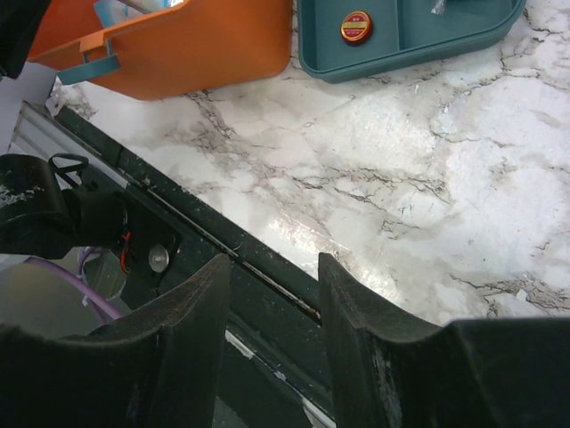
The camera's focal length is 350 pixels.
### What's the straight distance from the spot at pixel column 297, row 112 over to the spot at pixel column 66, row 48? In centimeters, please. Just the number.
19.3

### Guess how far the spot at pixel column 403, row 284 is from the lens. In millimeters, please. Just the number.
267

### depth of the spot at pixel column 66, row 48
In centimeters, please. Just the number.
27.2

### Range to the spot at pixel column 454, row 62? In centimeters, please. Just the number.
25.6

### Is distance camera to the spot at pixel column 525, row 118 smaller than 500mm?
Yes.

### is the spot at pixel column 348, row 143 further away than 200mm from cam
Yes.

